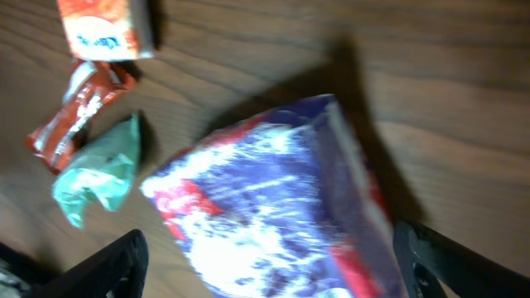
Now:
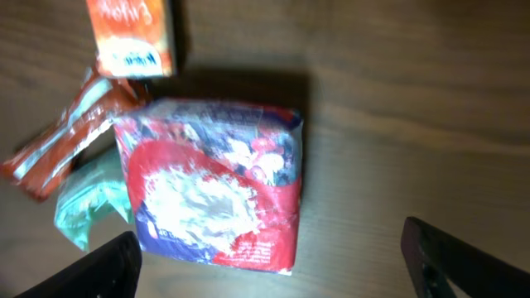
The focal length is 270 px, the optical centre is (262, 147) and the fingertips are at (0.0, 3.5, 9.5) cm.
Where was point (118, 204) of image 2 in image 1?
[98, 189]
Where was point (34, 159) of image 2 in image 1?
[44, 134]
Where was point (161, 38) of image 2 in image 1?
[122, 16]
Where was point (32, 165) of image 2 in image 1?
[44, 140]
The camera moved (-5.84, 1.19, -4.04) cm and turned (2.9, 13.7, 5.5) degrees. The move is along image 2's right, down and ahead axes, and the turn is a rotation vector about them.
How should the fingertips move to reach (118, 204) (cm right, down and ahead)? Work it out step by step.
Same point in image 1: (98, 189)
Lens distortion: small
With the camera's turn undone = (98, 189) rotated by (-2.9, -13.7, -5.5) degrees = (-4, 236)
Disparity in x = -4 - 118 = -122 px
Pixels from centre = -4 - 262 = -266 px
Depth = (focal length · move right - pixels from centre · move ahead) / disparity = (270 · (-5.84) - (-266) · (-4.04)) / (-122) = (-1576.8 - 1074.64) / (-122) = -2651.44 / (-122) = 21.7 cm
Right of the camera = (x - centre x) · depth / focal length = (118 - 262) · 21.7 / 270 = -11.6 cm
Down from the camera = (y - centre y) · depth / focal length = (204 - 147) · 21.7 / 270 = 4.6 cm
Offset = (right, down, depth) - fingertips = (-11.6, 4.6, 21.7) - (0.0, 3.5, 9.5) = (-11.6, 1.1, 12.2) cm
Between the fingers? no
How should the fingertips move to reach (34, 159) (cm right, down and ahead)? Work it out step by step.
Same point in image 1: (44, 134)
Lens distortion: small
With the camera's turn undone = (44, 134) rotated by (-2.9, -13.7, -5.5) degrees = (-91, 177)
Disparity in x = -91 - 34 = -125 px
Pixels from centre = -91 - 262 = -353 px
Depth = (focal length · move right - pixels from centre · move ahead) / disparity = (270 · (-5.84) - (-353) · (-4.04)) / (-125) = (-1576.8 - 1426.12) / (-125) = -3002.92 / (-125) = 24.0 cm
Right of the camera ≈ -20.6 cm
Down from the camera ≈ 1.0 cm
Offset = (right, down, depth) - fingertips = (-20.6, 1.0, 24.0) - (0.0, 3.5, 9.5) = (-20.6, -2.5, 14.5) cm
Between the fingers? no
